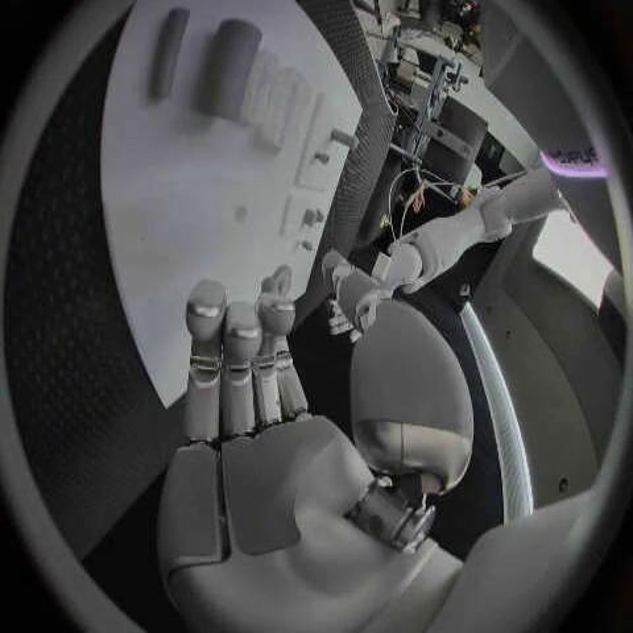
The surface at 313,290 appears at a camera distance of 0.555 metres.
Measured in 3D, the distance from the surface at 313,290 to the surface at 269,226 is 0.335 metres.
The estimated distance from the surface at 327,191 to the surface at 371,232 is 1.249 metres.
